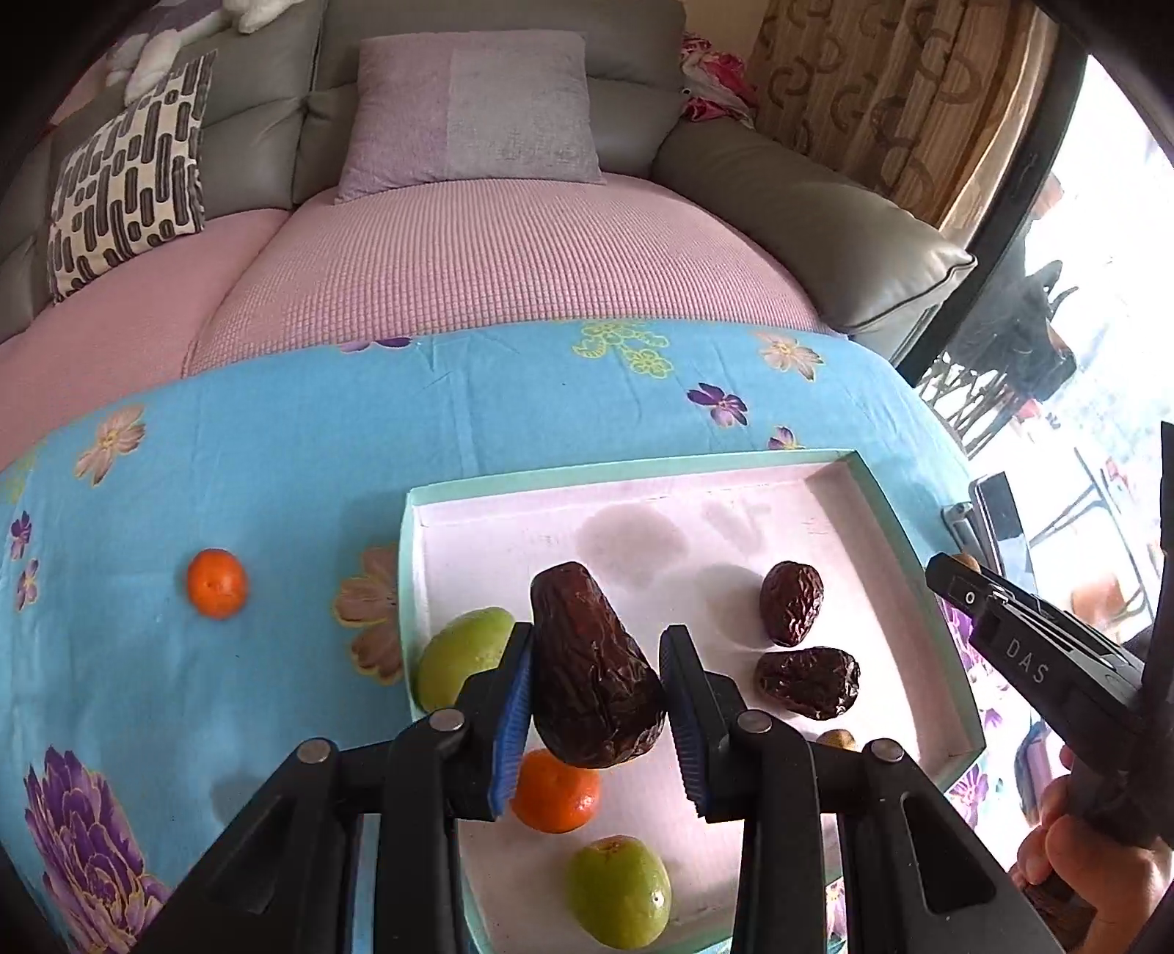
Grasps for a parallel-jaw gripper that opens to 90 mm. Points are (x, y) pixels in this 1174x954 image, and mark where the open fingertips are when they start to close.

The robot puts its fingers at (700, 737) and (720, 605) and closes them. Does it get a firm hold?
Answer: No

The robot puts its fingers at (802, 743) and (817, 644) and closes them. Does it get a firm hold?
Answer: Yes

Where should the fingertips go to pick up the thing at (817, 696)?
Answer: [[734, 653], [850, 718]]

